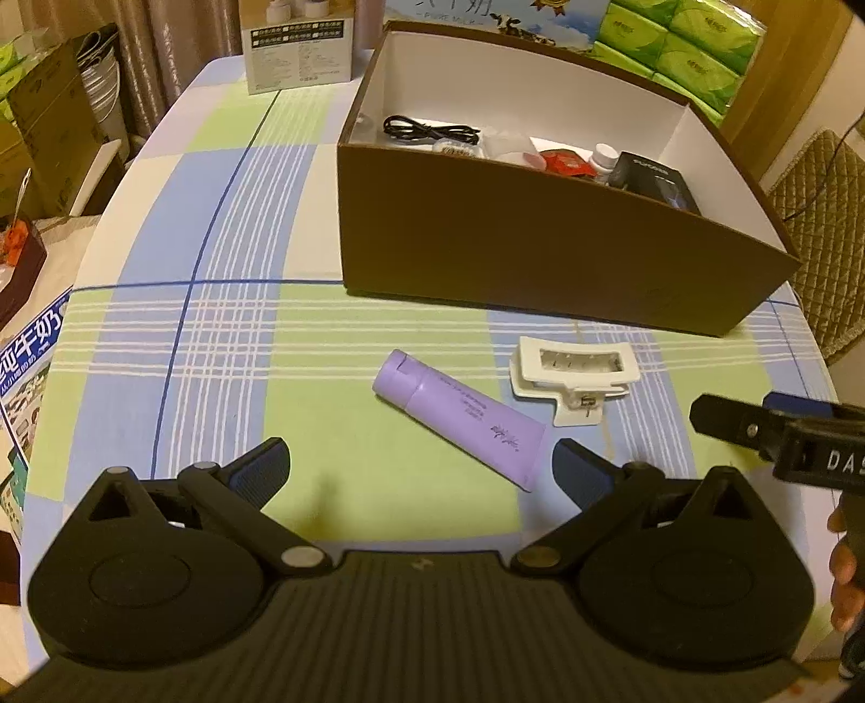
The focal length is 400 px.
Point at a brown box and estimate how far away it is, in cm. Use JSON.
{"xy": [540, 239], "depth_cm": 21.8}
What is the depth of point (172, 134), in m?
0.347
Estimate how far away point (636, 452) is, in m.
0.241
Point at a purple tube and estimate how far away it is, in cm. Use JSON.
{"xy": [459, 418], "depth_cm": 21.8}
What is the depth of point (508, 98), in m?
0.357
